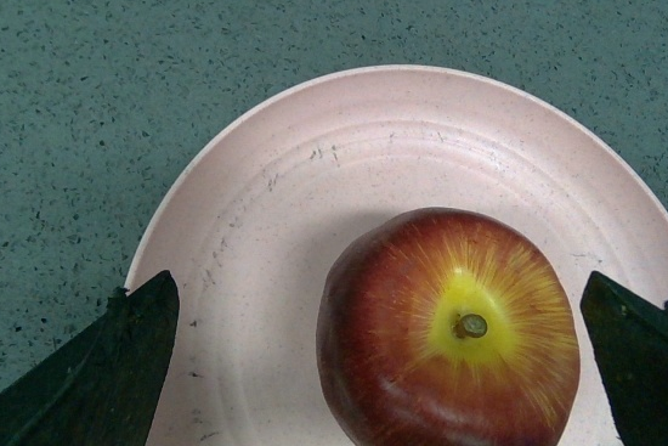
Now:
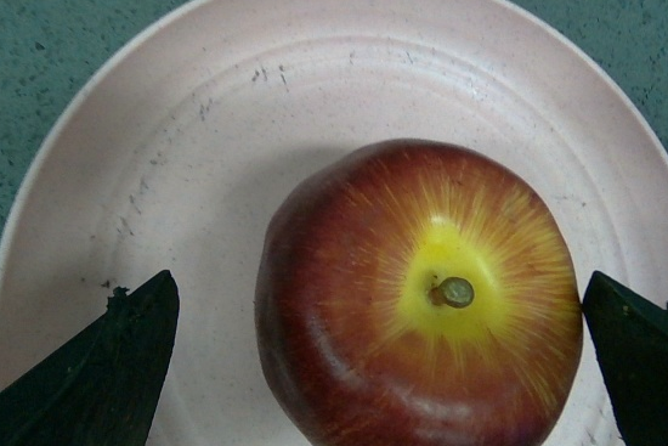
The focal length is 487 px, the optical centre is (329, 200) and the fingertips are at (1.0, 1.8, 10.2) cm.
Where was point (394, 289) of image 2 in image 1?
[426, 322]
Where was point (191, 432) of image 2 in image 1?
out of view
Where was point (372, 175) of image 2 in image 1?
[407, 236]
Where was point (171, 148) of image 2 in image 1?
[246, 214]
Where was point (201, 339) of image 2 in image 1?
[267, 372]
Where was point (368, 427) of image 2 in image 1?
[407, 427]
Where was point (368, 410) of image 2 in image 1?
[406, 413]
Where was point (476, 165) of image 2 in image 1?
[488, 228]
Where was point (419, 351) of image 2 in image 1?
[445, 370]
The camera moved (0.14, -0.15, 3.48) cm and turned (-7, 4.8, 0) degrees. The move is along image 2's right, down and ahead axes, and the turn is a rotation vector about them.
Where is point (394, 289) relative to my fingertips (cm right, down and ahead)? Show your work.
Same point in image 1: (426, 322)
Lens distortion: small
Corrected for the turn = (426, 322) rotated by (7, -4.8, 0) degrees = (382, 259)
Shift in y = 259 - 289 = -30 px
Pixels from centre = 259 - 200 = 59 px
Depth = (focal length * move down - pixels from centre * move ahead) / shift = (487 * (-0.15) - 59 * 3.48) / (-30) = (-73.05 - 205.32) / (-30) = -278.37 / (-30) = 9.3 cm
Right of the camera = (x - centre x) * depth / focal length = (394 - 329) * 9.3 / 487 = 1.2 cm
Down from the camera = (y - centre y) * depth / focal length = (289 - 200) * 9.3 / 487 = 1.7 cm
Offset = (right, down, depth) - fingertips = (1.2, 1.7, 9.3) - (1.0, 1.8, 10.2) = (0.2, -0.1, -0.9) cm
If I closed now, would that point be between the fingertips? yes
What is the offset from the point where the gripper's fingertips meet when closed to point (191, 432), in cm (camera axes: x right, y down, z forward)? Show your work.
Same point in image 1: out of view, so can't triangulate
Depth: about 14.3 cm
Right of the camera = (x - centre x) * depth / focal length = (191 - 329) * 14.3 / 487 = -4.1 cm
Down from the camera = (y - centre y) * depth / focal length = (432 - 200) * 14.3 / 487 = 6.8 cm
Offset = (right, down, depth) - fingertips = (-4.1, 6.8, 14.3) - (1.0, 1.8, 10.2) = (-5.1, 5.0, 4.1) cm
If I closed now, would that point be between the fingertips? no
